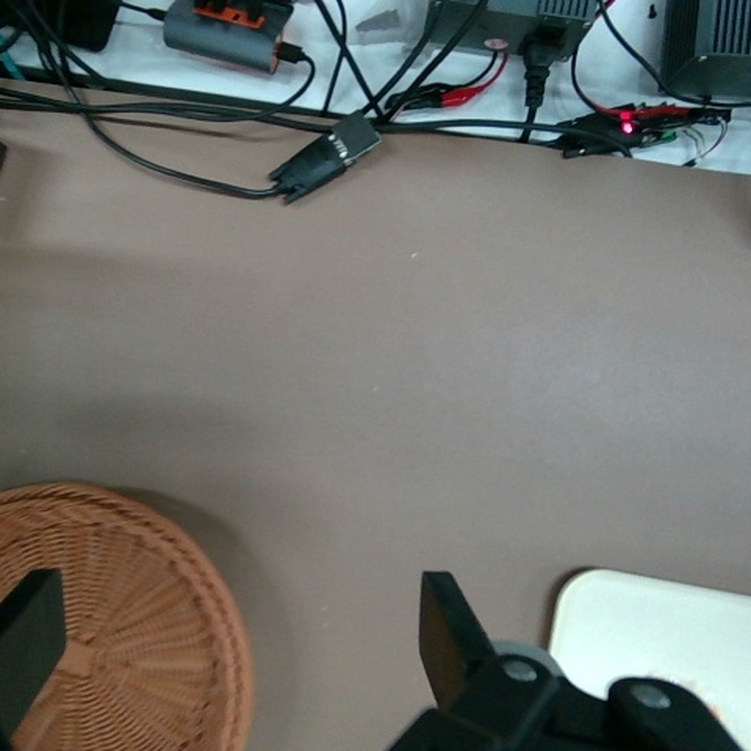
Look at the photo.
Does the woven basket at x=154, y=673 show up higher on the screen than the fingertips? No.
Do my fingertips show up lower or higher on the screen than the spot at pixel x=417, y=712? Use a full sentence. In the photo, the fingertips appear higher than the spot at pixel x=417, y=712.
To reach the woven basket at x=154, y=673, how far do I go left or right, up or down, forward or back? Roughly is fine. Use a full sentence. For the tool tip to get to the woven basket, move it 4 in left, 9 in down and 11 in forward.
